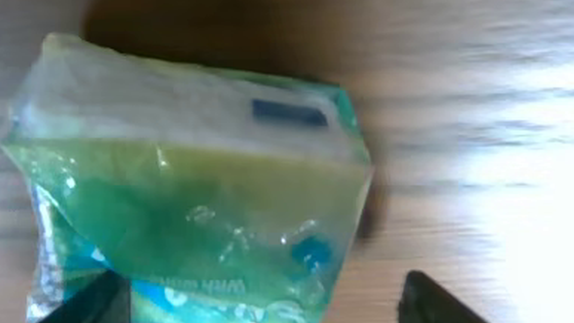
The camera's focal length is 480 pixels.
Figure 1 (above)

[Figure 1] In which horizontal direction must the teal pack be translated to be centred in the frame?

Right.

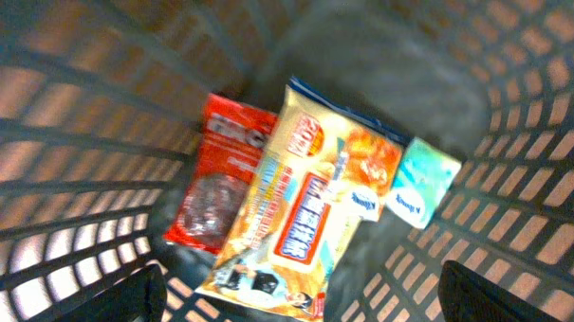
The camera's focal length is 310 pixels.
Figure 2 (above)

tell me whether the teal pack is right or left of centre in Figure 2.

Right.

